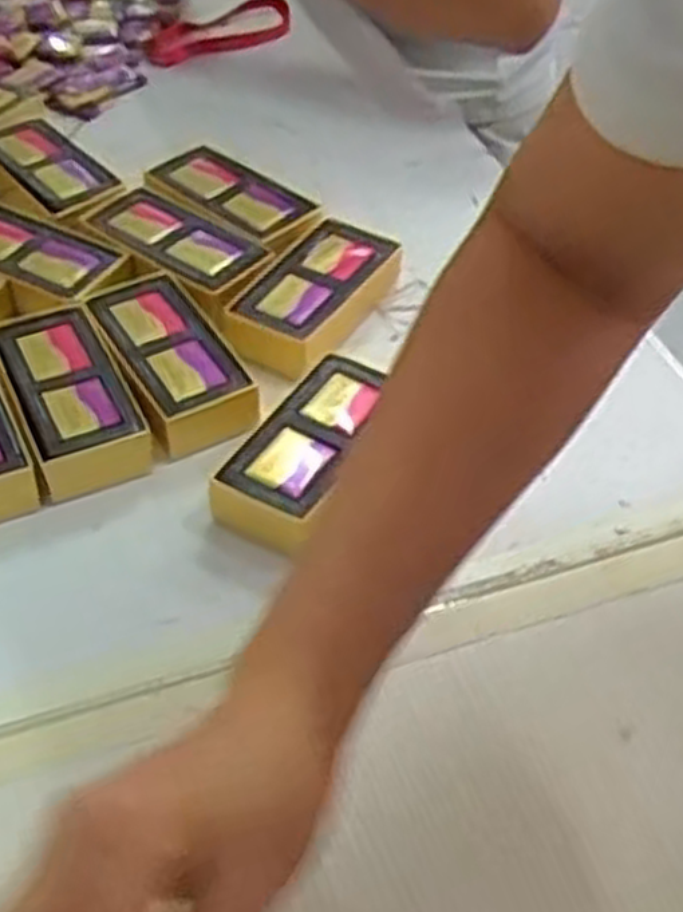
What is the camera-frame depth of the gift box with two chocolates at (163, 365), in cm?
58.2
